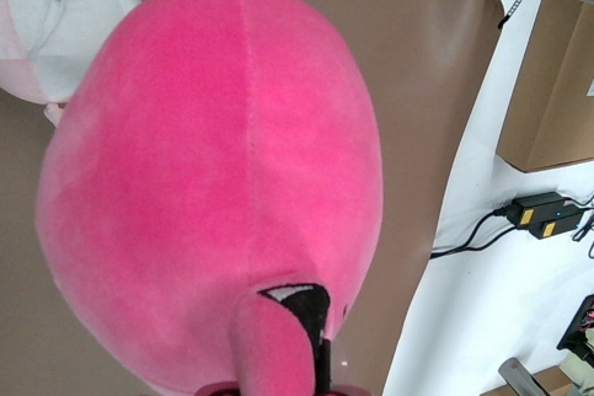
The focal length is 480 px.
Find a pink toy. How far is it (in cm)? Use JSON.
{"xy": [210, 153], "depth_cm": 14.7}
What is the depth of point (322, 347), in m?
0.150
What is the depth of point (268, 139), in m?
0.151
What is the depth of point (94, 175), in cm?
15.5
